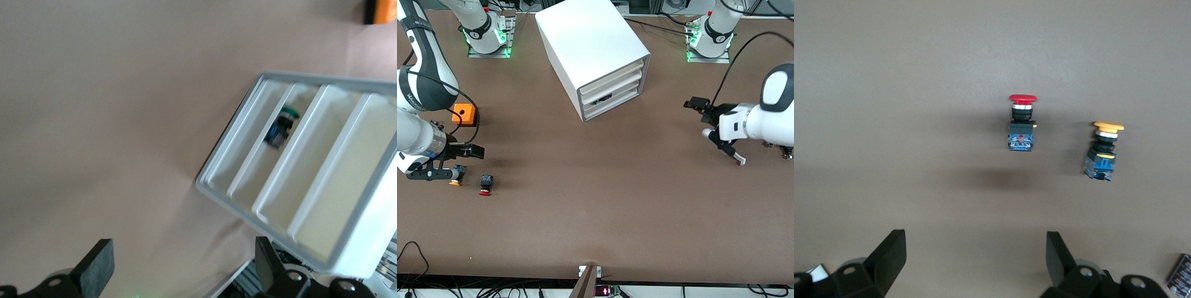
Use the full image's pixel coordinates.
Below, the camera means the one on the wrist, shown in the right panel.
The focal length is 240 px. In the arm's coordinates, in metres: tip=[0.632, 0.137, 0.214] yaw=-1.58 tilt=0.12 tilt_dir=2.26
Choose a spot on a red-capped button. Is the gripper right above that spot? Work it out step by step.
Red-capped button: at (1022, 124)
Where the gripper would land: (999, 161)
Offset right in the picture ≈ 0.035 m
Offset up in the picture ≈ 0.060 m
Picture right, in the arm's axes = (cos(yaw), sin(yaw)) = (cos(-1.58), sin(-1.58)) = (-0.009, -1.000)
Picture up, in the arm's axes = (-sin(yaw), cos(yaw)) = (1.000, -0.009)
Move = offset right · picture right + offset up · picture up = 0.035 · (-0.009, -1.000) + 0.060 · (1.000, -0.009) = (0.060, -0.036) m
New position = tip + move = (0.632, 0.137) + (0.060, -0.036) = (0.692, 0.101) m
Distance to move = √(0.060² + (-0.036)²) = 0.070 m
Lined up (within 0.02 m)? 0.070 ≥ 0.02, so no
